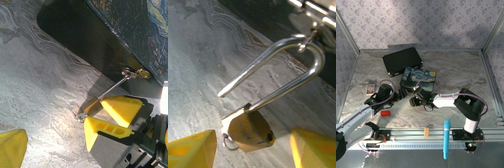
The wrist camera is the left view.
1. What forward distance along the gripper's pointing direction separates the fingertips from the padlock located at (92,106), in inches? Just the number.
3.6
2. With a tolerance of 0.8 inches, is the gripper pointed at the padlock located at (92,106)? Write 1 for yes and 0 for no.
0
